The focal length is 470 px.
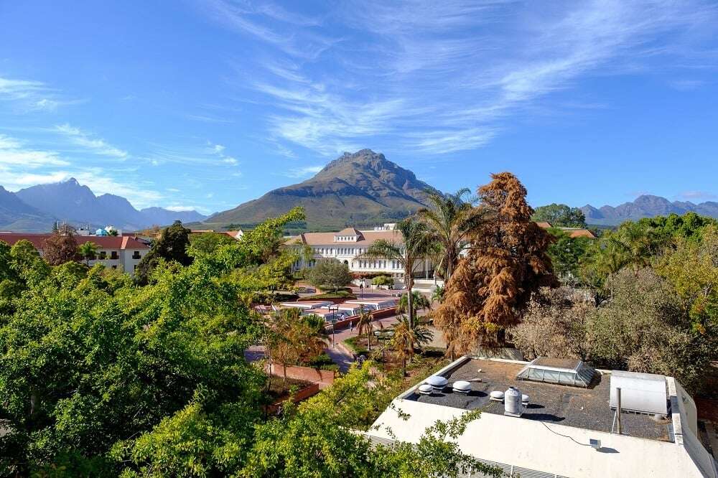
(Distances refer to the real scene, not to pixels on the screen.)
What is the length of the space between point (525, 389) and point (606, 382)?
289cm

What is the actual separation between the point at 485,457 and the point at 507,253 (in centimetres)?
1230

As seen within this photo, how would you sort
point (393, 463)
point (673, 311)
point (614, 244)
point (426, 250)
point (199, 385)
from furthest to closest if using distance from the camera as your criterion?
1. point (614, 244)
2. point (426, 250)
3. point (673, 311)
4. point (199, 385)
5. point (393, 463)

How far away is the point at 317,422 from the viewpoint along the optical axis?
637cm

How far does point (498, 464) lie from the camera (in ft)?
33.4

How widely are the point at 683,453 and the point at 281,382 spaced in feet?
50.7

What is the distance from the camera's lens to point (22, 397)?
6.82 m

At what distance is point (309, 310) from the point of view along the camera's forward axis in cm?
4012

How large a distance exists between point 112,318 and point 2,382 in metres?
1.60

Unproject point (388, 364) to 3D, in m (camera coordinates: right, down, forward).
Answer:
(1.51, 6.35, 23.69)

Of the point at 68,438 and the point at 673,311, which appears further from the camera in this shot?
the point at 673,311

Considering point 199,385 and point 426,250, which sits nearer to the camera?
point 199,385

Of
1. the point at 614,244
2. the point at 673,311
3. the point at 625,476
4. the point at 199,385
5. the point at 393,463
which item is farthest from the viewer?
the point at 614,244

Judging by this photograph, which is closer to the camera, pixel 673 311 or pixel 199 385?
pixel 199 385

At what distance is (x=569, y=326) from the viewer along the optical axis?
732 inches

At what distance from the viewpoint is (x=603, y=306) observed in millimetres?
21125

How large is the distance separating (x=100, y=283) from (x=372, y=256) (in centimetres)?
1281

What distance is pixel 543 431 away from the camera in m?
10.8

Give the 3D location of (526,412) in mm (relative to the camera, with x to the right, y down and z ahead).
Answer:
(4343, 4492, 12109)

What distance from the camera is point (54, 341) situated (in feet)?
23.1

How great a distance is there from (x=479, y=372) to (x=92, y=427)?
1303cm

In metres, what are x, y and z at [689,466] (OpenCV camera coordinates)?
(6.68, 4.59, 9.45)

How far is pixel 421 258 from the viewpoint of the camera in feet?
79.4
